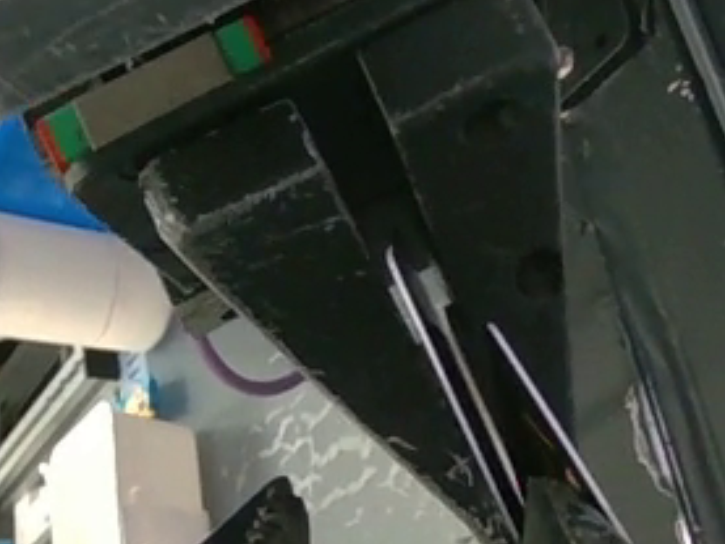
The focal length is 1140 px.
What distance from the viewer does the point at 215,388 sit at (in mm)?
700

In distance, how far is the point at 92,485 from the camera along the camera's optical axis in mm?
680

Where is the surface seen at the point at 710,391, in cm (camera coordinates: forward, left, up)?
(39.5, -12.4, -4.3)

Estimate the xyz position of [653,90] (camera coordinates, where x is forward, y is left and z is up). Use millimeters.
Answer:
(442, -114, 70)

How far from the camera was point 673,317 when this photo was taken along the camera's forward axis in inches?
16.31

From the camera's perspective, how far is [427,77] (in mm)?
136

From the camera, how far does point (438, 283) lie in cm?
16.6

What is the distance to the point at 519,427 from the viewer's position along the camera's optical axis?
0.179 metres

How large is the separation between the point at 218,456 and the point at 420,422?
1.733 ft

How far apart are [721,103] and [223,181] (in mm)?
320

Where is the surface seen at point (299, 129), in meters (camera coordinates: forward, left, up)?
(0.136, 0.007, 0.017)

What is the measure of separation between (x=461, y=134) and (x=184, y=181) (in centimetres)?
3.4

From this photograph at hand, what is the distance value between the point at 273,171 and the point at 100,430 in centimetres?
58.0

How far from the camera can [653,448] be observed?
1.336 feet

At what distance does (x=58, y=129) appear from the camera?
0.469ft

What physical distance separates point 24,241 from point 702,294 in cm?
45.4

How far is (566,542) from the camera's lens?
113 millimetres
